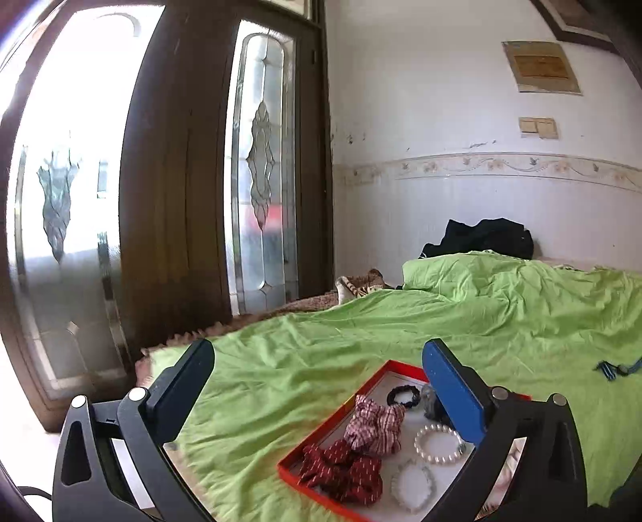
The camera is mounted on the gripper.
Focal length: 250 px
Could you estimate how far the surface at (453, 394) is from the camera in mm?
74 mm.

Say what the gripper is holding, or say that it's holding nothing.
nothing

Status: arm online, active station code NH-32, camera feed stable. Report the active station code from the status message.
NH-32

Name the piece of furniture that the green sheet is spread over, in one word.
bed

How far from the tray at (412, 436) is the surface at (151, 273) in mm?
874 mm.

What's the camera depth reading for the surface at (151, 273) in mm?
720 mm.

depth from camera for the tray at (412, 436)
Report lengths in mm.
237 mm.

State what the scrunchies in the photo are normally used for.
tying up hair

